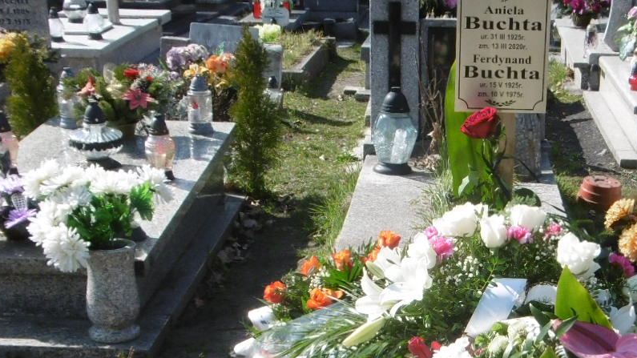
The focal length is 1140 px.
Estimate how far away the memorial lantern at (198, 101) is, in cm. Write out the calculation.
Edges: (197, 74), (199, 135)
Actual size ≈ 26.0 cm
Size in pixels = √((199 − 197)² + (135 − 74)²) = 61 px
Distance = focal length × actual size ÷ size in pixels = 1140 × 26.0 ÷ 61 = 485.9 cm
